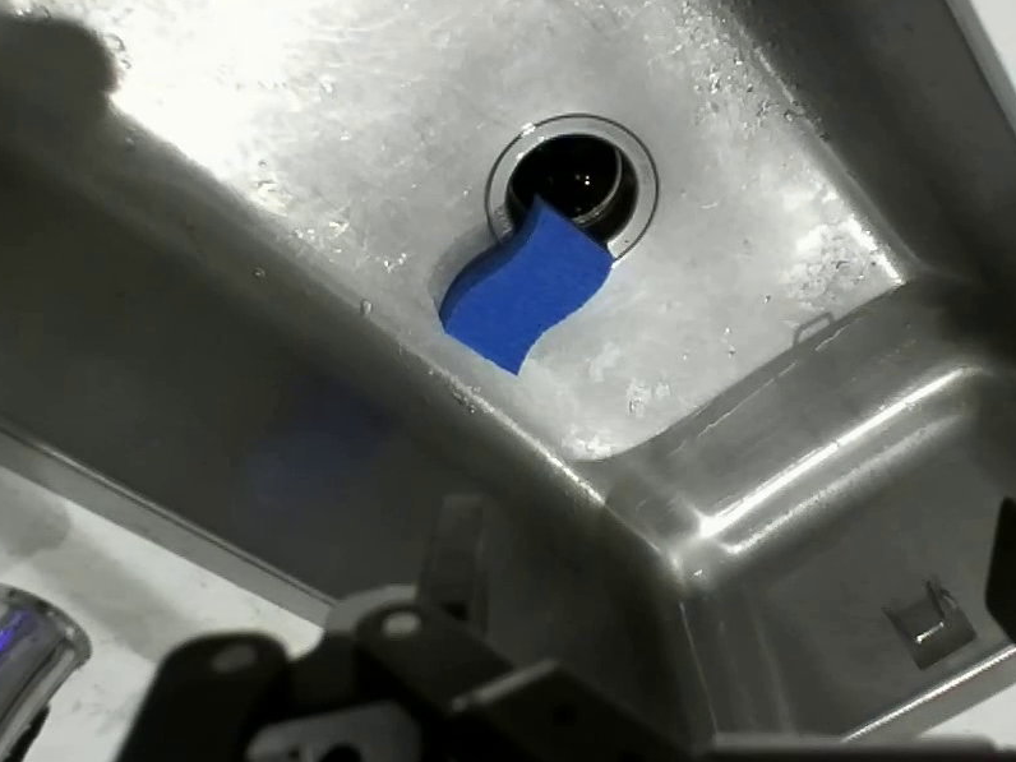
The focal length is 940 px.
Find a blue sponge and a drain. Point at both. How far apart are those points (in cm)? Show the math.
Blue sponge: pixel (534, 277), depth: about 64.2 cm
Drain: pixel (573, 162), depth: about 62.6 cm
Gap in the image plane: about 7.9 cm
Depth gap = 64.2 - 62.6 = 1.6 cm
Straight-line distance = sqrt(gap in the image plane^2 + depth gap^2) = sqrt(7.9^2 + 1.6^2) = 8.1 cm
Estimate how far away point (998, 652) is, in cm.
66.6
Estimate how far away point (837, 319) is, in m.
0.73
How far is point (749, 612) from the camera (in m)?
0.79
